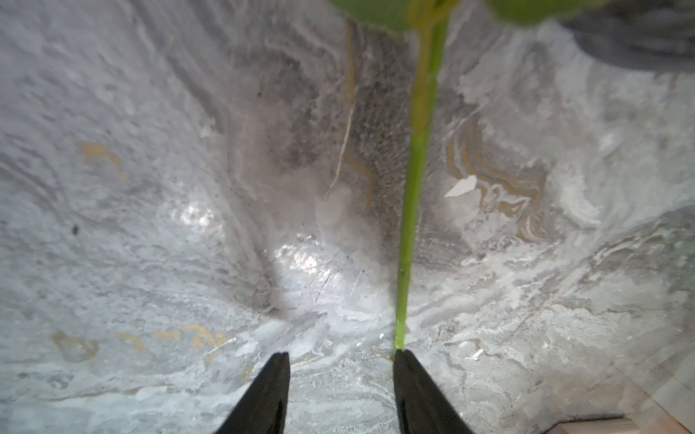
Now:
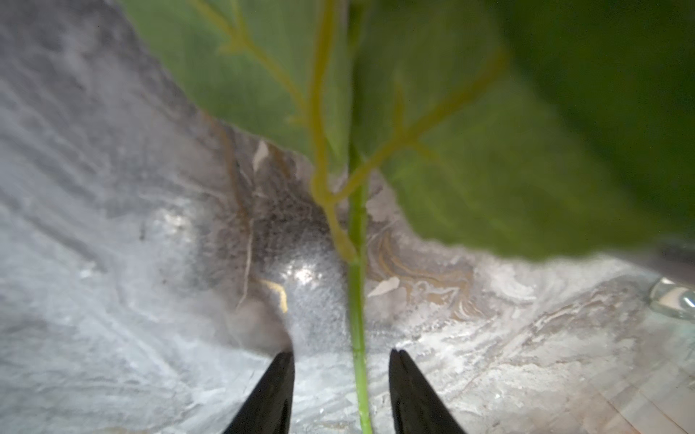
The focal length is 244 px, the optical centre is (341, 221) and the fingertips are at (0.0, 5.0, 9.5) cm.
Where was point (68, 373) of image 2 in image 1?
[170, 251]
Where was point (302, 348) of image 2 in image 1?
[377, 252]
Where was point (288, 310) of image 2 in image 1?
[371, 202]
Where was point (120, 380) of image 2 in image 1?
[213, 266]
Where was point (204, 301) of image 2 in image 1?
[300, 181]
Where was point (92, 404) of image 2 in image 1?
[184, 292]
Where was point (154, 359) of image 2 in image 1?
[245, 245]
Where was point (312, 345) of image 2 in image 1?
[386, 251]
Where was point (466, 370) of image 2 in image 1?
[521, 306]
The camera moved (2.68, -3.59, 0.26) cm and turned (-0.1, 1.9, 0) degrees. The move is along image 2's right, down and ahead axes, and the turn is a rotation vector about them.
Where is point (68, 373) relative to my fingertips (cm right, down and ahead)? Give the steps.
In image 1: (170, 251)
Lens distortion: small
Corrected for the turn = (170, 251) rotated by (0.1, -1.9, 0) degrees = (158, 251)
Parallax in y = 251 - 373 = -122 px
Pixels from centre = 251 - 221 = 30 px
Depth = (focal length · move down - pixels from centre · move ahead) / parallax = (244 · (-3.59) - 30 · 0.26) / (-122) = (-875.96 - 7.8) / (-122) = -883.76 / (-122) = 7.2 cm
Right of the camera ≈ -8.1 cm
Down from the camera ≈ 4.2 cm
Offset = (right, down, depth) - fingertips = (-8.1, 4.2, 7.2) - (0.0, 5.0, 9.5) = (-8.1, -0.8, -2.3) cm
Is that point where the fingertips would close? no
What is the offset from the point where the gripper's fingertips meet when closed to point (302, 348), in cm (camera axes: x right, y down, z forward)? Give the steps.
In image 1: (377, 252)
Lens distortion: small
Corrected for the turn = (377, 252) rotated by (0.1, -1.9, 0) degrees = (369, 251)
Parallax in y = 251 - 348 = -97 px
Pixels from centre = 251 - 221 = 30 px
Depth = (focal length · move down - pixels from centre · move ahead) / parallax = (244 · (-3.59) - 30 · 0.26) / (-97) = (-875.96 - 7.8) / (-97) = -883.76 / (-97) = 9.1 cm
Right of the camera ≈ -1.4 cm
Down from the camera ≈ 4.4 cm
Offset = (right, down, depth) - fingertips = (-1.4, 4.4, 9.1) - (0.0, 5.0, 9.5) = (-1.4, -0.6, -0.4) cm
Is that point where the fingertips would close? yes
